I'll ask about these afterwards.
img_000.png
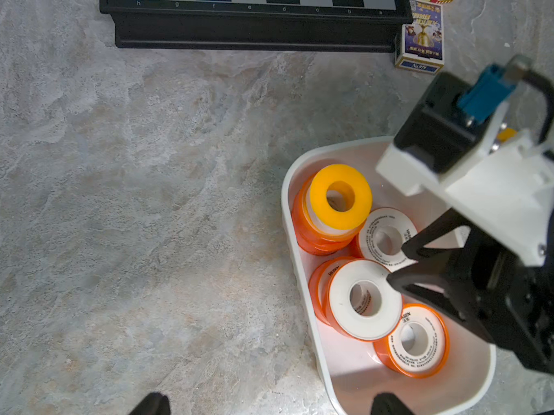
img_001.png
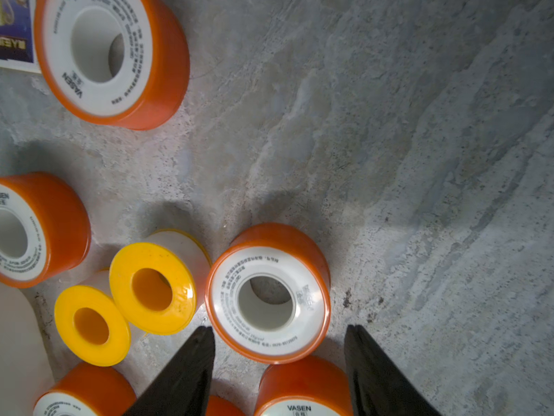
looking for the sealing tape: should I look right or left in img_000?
Right
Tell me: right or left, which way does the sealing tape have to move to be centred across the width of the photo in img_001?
Right
